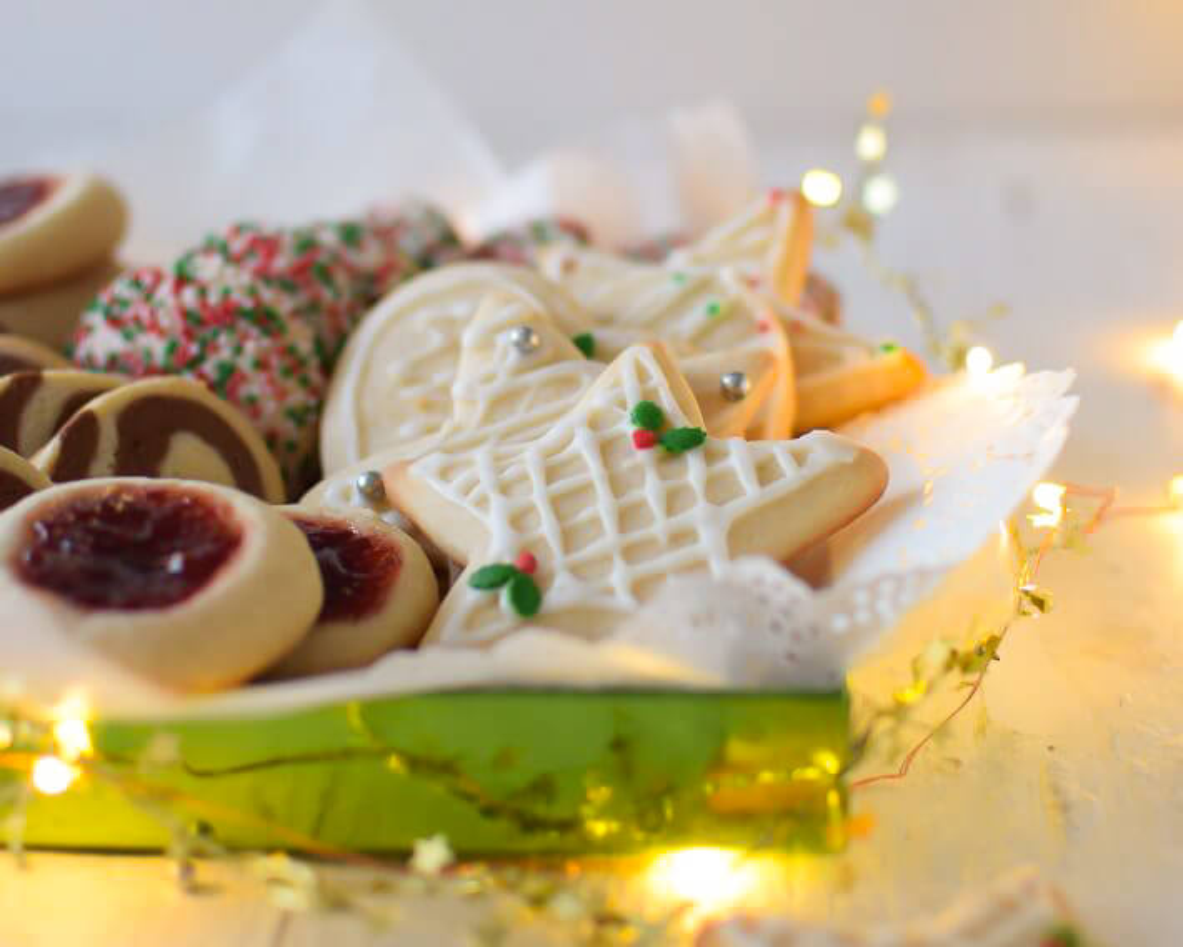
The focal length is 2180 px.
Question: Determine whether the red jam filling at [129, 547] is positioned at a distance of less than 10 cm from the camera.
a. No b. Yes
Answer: a

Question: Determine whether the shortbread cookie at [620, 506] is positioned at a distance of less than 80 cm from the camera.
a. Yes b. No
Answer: a

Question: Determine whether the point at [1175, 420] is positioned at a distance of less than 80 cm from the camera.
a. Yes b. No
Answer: a

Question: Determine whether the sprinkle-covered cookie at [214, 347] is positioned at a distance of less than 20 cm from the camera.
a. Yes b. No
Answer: b

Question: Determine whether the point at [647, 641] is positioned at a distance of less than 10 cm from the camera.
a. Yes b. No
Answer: b

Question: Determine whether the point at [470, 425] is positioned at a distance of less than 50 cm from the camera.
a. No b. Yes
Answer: b

